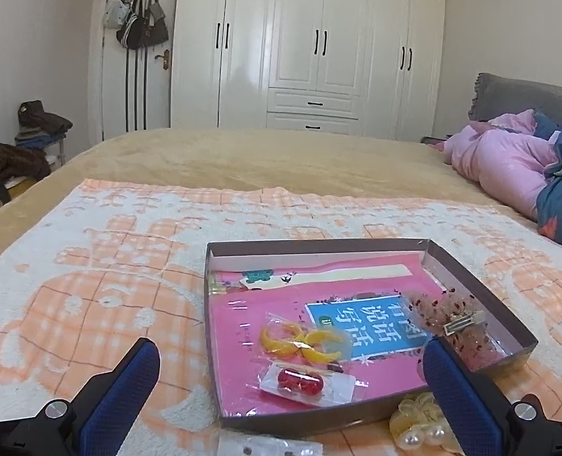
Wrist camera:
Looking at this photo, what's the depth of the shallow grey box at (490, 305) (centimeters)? 30.7cm
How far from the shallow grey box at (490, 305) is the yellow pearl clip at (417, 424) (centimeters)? 20.0cm
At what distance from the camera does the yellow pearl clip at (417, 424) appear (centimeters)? 17.8cm
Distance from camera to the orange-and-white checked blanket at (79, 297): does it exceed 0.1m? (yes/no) yes
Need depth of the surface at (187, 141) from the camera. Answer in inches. 47.8in
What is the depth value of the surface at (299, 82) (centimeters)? 252.4cm
